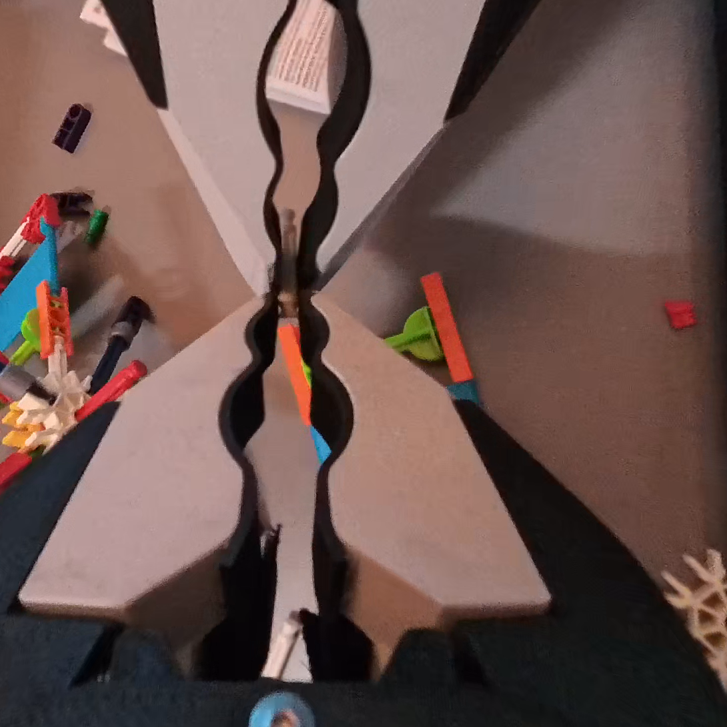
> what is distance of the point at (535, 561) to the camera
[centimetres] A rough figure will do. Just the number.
7
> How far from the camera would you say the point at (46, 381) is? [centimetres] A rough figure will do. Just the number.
16
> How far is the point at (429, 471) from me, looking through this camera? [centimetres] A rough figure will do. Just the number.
8
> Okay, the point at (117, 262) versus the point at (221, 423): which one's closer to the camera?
point at (221, 423)
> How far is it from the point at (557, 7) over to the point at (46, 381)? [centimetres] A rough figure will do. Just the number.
22
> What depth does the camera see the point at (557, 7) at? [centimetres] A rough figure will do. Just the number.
20
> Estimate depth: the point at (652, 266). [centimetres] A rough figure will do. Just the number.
19
